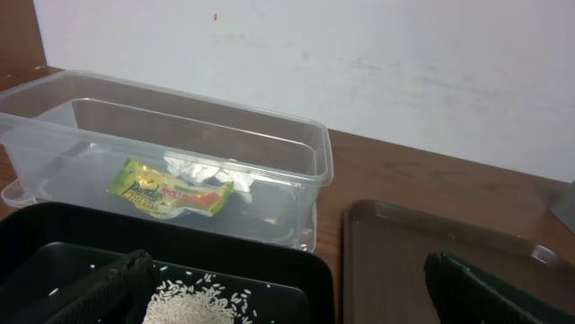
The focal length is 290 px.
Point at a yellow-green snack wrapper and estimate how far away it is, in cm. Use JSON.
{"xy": [160, 193], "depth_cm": 27.9}
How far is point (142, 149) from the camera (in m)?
0.247
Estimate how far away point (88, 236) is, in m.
0.260
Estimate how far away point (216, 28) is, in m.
0.551
